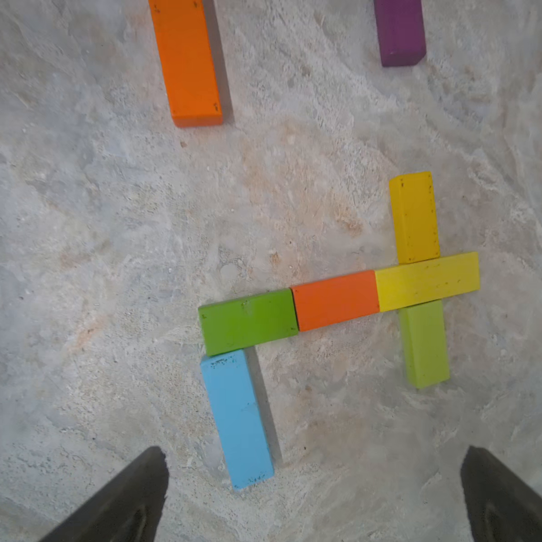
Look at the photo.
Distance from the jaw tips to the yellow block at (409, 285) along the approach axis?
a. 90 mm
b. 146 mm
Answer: b.
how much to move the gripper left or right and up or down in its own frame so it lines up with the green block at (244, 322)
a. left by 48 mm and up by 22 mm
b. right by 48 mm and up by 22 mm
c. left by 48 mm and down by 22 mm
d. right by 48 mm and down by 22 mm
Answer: c.
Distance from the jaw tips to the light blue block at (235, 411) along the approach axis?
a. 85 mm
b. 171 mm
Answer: a.
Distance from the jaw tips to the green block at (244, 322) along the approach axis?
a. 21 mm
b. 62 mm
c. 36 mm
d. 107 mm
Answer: d.
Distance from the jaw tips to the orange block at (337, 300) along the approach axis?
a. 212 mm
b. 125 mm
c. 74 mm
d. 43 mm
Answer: b.
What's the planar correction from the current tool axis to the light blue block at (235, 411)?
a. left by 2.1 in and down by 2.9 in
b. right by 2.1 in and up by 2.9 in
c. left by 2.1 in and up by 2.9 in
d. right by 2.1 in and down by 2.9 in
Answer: a.
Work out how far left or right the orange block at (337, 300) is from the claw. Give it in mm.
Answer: Right by 15 mm.
